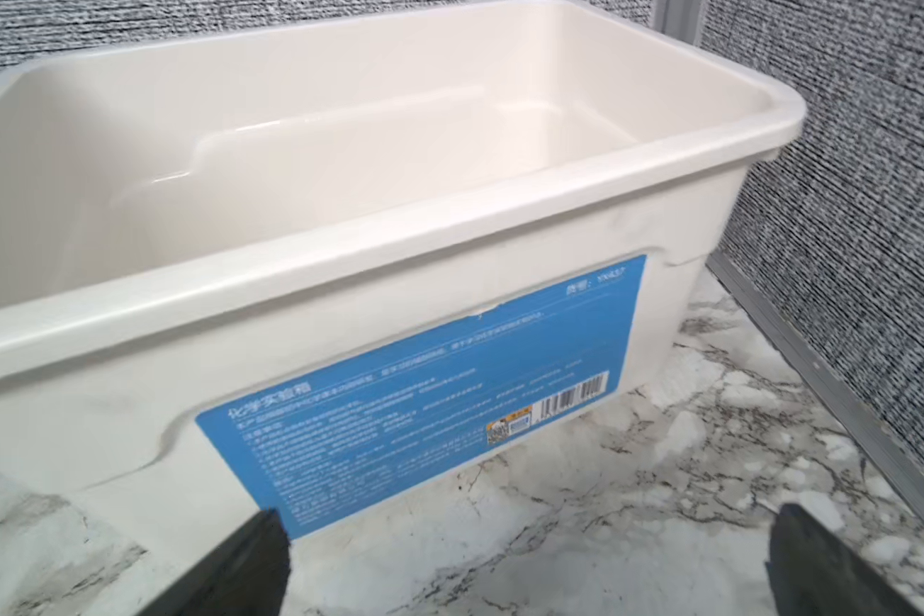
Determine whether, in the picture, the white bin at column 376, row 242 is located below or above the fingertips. Above.
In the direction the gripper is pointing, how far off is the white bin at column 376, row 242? 0.058 m.
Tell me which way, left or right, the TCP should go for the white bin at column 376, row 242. Left.
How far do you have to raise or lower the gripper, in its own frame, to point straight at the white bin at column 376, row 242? 0.034 m up.
